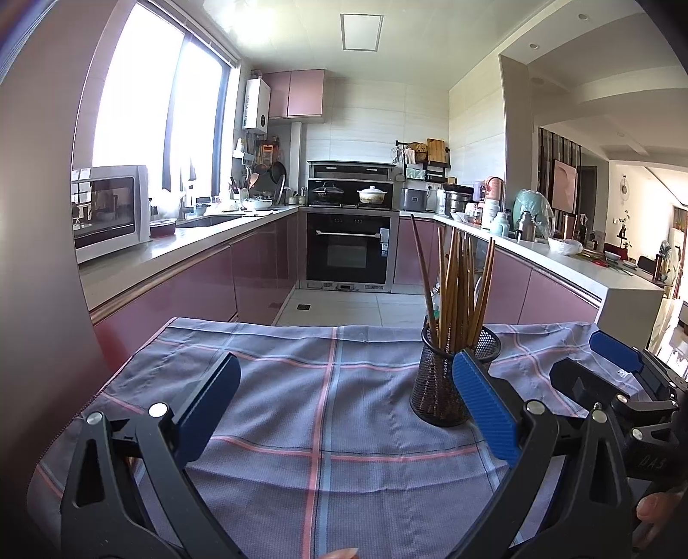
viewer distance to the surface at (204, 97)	5.1 feet
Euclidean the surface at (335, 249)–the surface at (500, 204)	4.9 feet
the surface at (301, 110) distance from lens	7.6 feet
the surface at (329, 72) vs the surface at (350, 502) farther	the surface at (329, 72)
